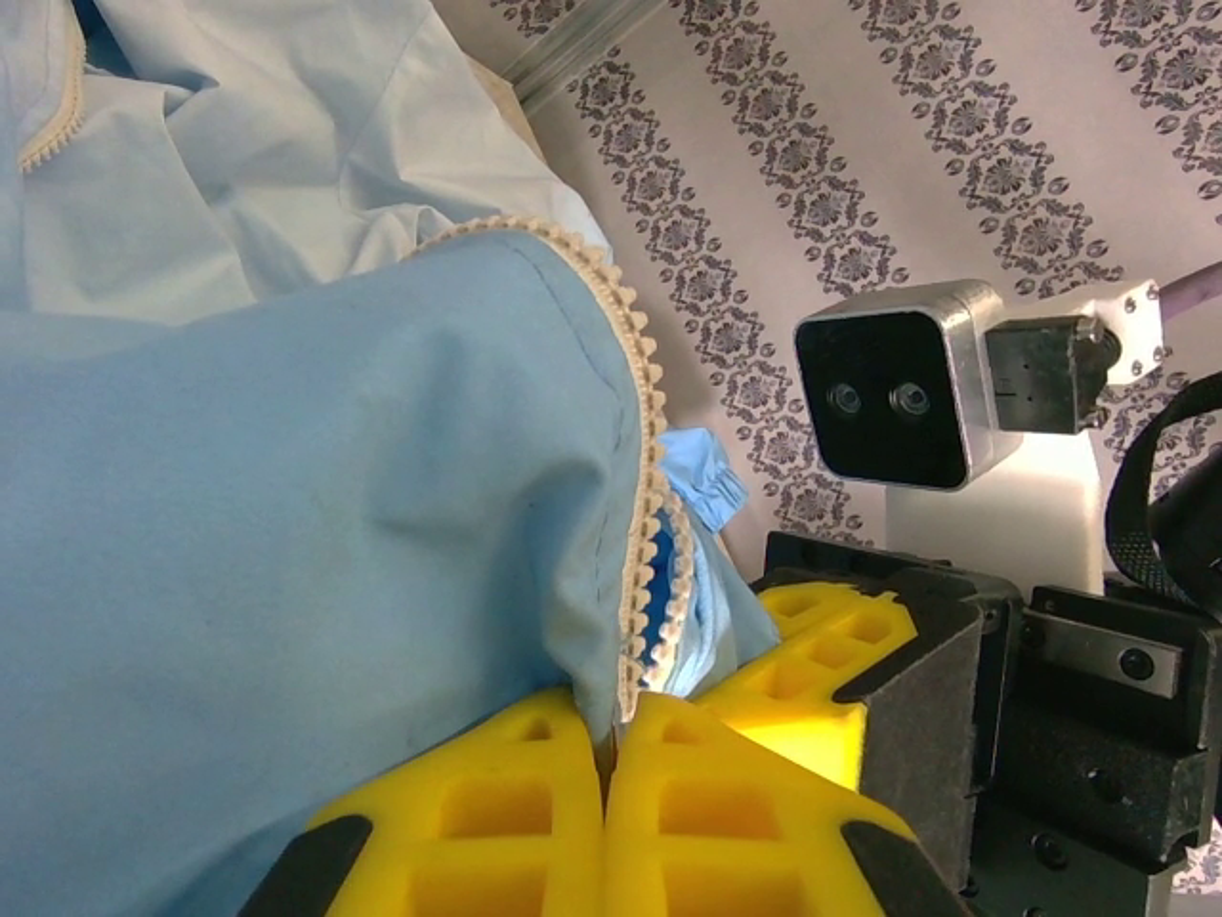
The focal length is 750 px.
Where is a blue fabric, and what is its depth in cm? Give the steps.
Pixel: (697, 469)
Edges: (677, 430), (728, 520)
Size in the image = √((728 − 677)² + (520 − 430)²) = 103 px
True size ≈ 7.6 cm
Depth = focal length × true size ÷ size in the image = 750 × 7.6 ÷ 103 = 55.3 cm
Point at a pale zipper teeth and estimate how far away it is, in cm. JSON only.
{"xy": [587, 258], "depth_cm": 9.4}
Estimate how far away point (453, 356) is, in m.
0.084
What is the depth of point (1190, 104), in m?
0.558
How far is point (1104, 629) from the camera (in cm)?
14.9
